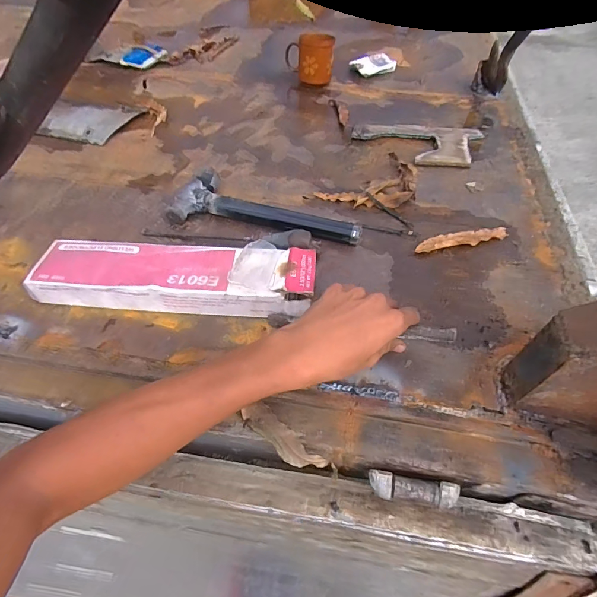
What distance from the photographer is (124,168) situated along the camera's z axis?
61.7 cm

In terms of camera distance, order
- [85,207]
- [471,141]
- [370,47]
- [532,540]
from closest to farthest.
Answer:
[532,540]
[85,207]
[471,141]
[370,47]

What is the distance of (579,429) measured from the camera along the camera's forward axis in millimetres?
362

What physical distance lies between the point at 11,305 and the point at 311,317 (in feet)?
1.253

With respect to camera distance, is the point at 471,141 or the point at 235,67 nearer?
the point at 471,141

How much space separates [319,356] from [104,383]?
259 mm

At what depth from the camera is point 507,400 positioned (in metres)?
0.373

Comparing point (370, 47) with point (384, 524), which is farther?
point (370, 47)

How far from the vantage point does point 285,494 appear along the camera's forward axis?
1.279 ft

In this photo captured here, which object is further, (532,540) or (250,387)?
(532,540)

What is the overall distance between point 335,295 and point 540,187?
1.566 feet

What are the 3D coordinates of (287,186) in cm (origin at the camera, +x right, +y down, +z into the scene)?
(-1.7, -17.5, 59.0)

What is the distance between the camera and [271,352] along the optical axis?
0.304 metres

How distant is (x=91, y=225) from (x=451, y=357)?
50.7cm

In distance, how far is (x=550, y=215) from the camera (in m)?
0.563

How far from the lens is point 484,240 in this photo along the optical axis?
51.2 centimetres

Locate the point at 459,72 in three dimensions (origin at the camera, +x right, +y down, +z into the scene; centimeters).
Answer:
(35.7, -50.0, 83.4)

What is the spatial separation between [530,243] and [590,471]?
28.7 centimetres

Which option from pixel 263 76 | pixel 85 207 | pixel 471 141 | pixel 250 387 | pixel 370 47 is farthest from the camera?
pixel 370 47

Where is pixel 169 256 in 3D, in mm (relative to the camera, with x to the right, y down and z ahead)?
(-155, -50, 453)

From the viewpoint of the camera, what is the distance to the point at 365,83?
80.6 centimetres

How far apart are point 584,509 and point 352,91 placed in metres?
0.780

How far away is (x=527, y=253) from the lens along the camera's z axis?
50.0cm
